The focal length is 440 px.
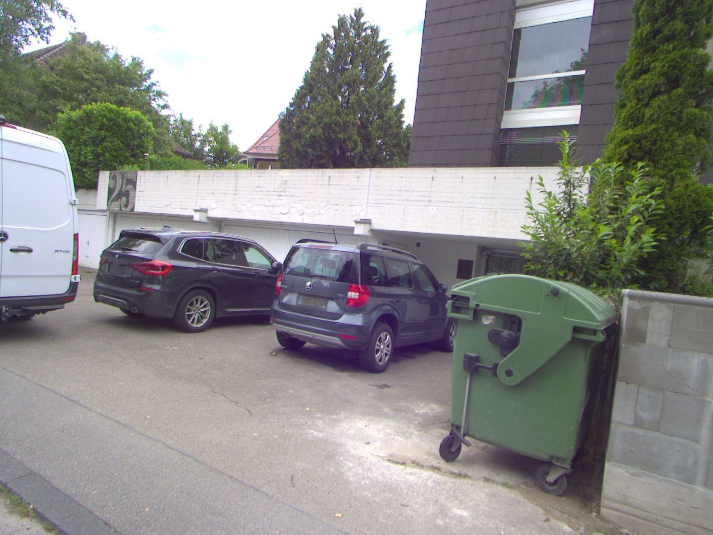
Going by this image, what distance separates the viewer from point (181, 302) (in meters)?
6.94

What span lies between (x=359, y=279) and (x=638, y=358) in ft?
11.2

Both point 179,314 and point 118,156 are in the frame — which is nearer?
point 179,314

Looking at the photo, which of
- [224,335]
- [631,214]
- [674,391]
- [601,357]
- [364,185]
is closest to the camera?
[674,391]

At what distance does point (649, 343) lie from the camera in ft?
8.94

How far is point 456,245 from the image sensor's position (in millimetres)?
11258

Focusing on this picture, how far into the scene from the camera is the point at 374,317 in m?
5.75

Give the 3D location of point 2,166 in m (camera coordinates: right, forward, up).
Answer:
(-4.27, 5.25, 1.16)

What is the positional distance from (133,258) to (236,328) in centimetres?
222

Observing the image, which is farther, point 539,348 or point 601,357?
point 601,357

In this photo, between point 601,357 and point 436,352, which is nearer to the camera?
point 601,357

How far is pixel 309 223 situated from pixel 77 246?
18.0 feet

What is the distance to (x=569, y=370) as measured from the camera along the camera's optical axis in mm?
2906

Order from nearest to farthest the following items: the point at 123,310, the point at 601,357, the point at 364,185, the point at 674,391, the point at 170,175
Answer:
1. the point at 674,391
2. the point at 601,357
3. the point at 123,310
4. the point at 364,185
5. the point at 170,175

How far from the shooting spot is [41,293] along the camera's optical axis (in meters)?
5.65

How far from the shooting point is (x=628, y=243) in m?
3.96

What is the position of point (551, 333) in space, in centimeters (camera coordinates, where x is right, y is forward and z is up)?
(128, 290, -42)

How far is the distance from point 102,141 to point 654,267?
1686 centimetres

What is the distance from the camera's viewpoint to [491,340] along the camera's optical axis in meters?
3.24

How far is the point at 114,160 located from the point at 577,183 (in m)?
15.7

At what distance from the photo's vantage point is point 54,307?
5.74m

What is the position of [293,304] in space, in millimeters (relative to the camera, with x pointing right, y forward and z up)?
(-885, 6112, -497)

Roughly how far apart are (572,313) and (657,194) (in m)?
2.07
